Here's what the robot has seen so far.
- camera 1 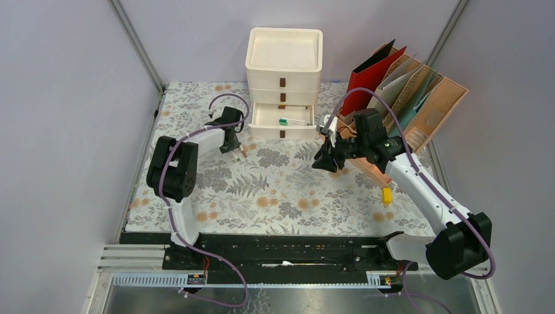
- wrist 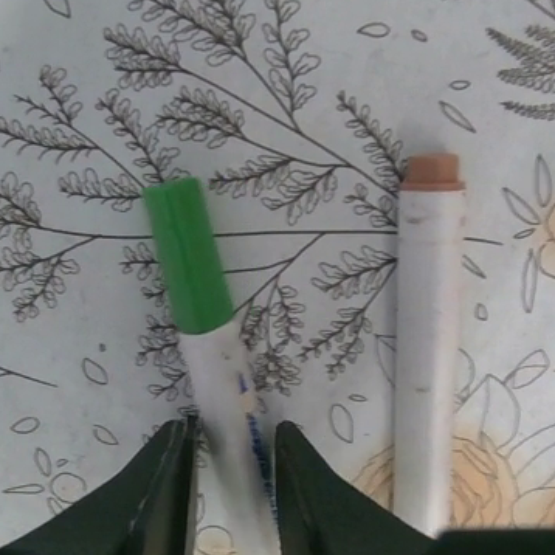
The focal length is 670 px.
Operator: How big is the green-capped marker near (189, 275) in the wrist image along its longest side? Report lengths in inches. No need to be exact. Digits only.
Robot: 1
